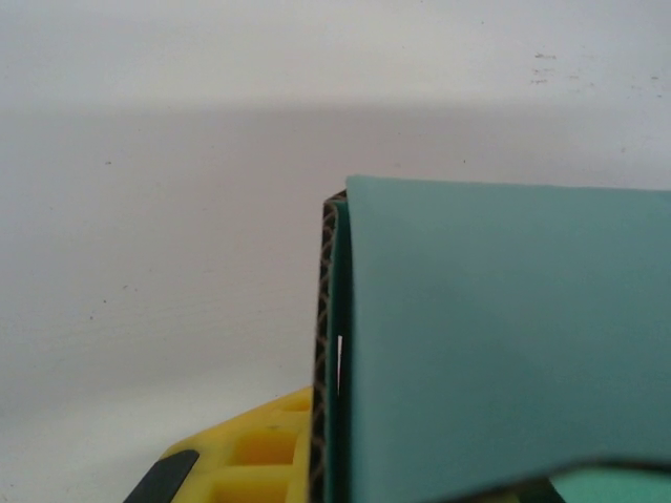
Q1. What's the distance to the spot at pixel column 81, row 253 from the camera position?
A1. About 187 mm

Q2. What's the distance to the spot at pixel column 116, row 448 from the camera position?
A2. About 164 mm

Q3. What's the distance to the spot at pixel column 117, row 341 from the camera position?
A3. About 178 mm

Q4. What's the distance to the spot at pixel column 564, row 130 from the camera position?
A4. About 308 mm

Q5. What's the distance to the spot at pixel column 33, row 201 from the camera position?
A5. About 190 mm

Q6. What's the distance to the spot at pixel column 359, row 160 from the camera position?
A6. About 248 mm

